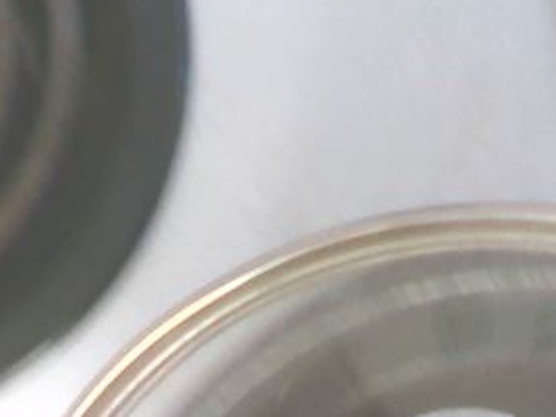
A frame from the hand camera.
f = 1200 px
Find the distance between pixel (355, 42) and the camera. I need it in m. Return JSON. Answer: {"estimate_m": 0.301}
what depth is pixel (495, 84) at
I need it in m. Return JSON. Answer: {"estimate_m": 0.296}
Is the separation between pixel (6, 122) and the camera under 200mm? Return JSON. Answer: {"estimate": false}
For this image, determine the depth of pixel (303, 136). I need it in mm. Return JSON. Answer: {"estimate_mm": 300}
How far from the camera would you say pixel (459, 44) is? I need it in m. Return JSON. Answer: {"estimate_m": 0.298}
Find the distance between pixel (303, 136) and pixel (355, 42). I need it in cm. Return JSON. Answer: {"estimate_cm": 2.6}
